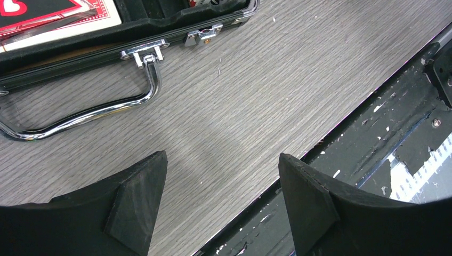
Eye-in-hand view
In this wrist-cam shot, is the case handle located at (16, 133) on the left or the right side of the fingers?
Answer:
Easy: left.
